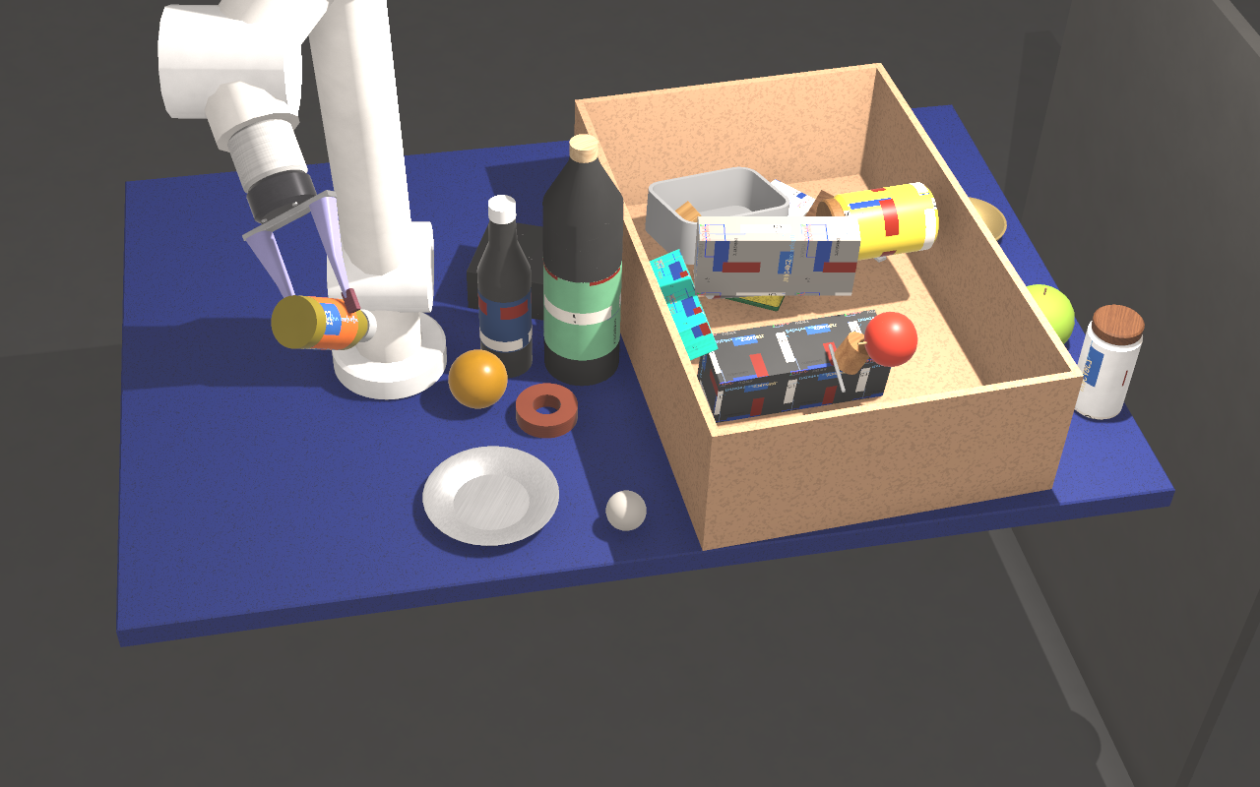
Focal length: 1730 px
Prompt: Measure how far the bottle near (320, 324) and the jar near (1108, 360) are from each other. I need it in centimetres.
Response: around 92 cm

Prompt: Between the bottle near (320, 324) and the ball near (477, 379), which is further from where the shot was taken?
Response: the ball

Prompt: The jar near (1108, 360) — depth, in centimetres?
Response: around 192 cm

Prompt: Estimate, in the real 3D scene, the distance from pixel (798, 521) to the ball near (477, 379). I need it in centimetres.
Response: around 39 cm

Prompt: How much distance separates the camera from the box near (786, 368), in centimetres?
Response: around 192 cm

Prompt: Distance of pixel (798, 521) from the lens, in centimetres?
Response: around 183 cm

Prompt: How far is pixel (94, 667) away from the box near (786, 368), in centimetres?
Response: around 125 cm

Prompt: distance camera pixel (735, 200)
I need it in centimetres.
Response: around 220 cm

